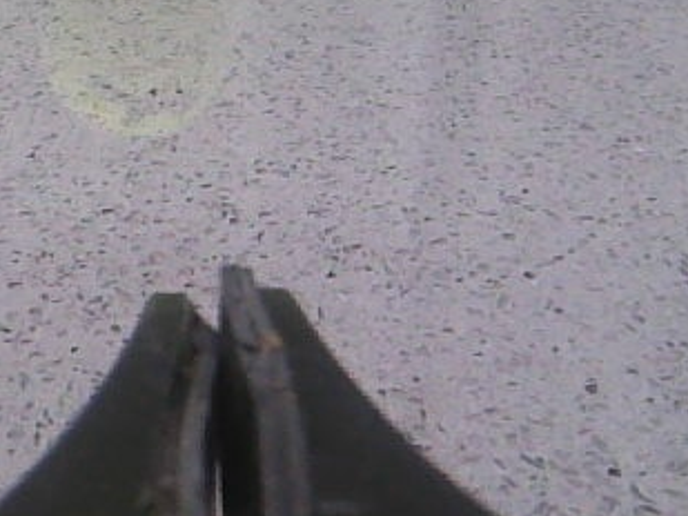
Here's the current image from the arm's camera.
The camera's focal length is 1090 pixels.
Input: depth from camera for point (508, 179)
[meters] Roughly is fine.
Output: 0.27 meters
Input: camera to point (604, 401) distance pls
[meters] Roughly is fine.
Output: 0.21 meters
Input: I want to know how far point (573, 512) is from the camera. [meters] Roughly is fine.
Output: 0.19 meters
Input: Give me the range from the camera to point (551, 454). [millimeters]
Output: 197 millimeters
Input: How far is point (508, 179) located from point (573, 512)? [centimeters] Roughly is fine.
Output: 10 centimeters
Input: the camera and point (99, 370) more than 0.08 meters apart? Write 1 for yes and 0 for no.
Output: 1
